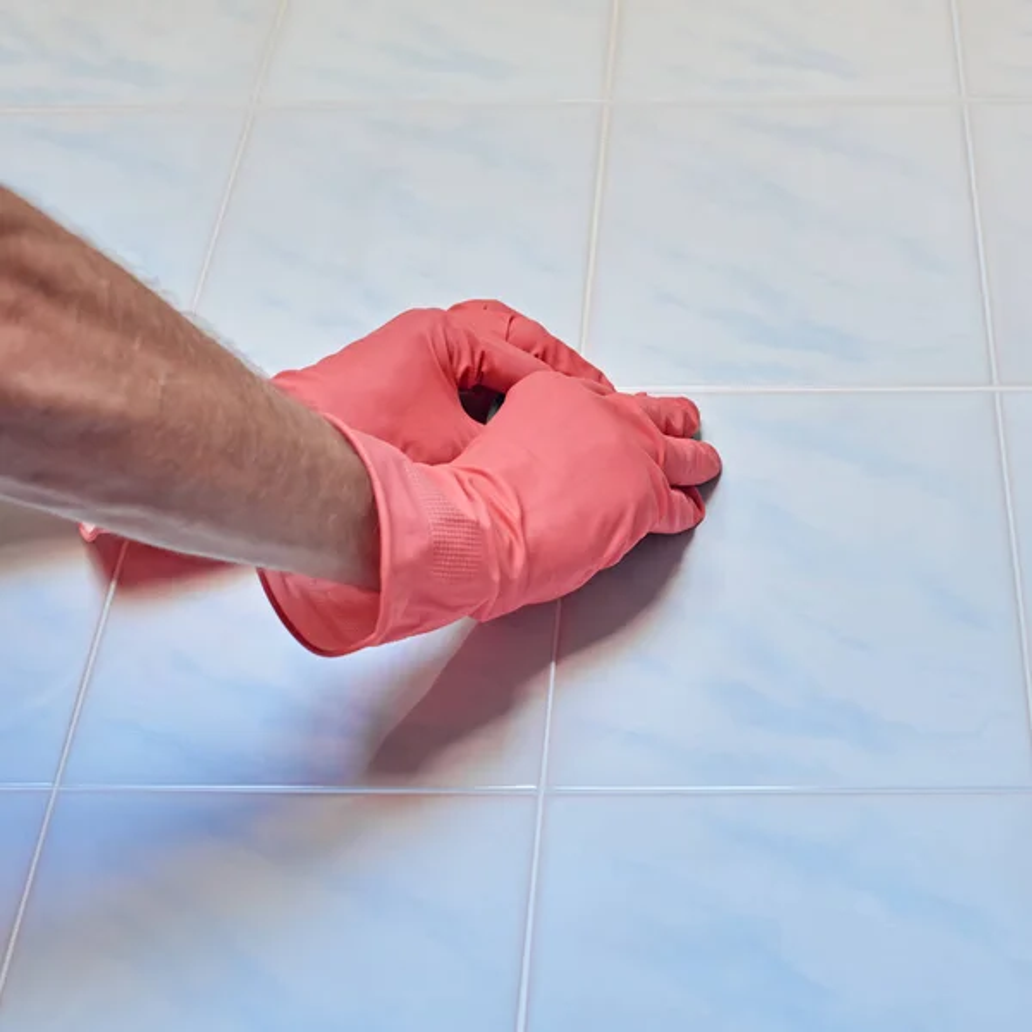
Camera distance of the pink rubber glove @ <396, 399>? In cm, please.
103.9 cm.
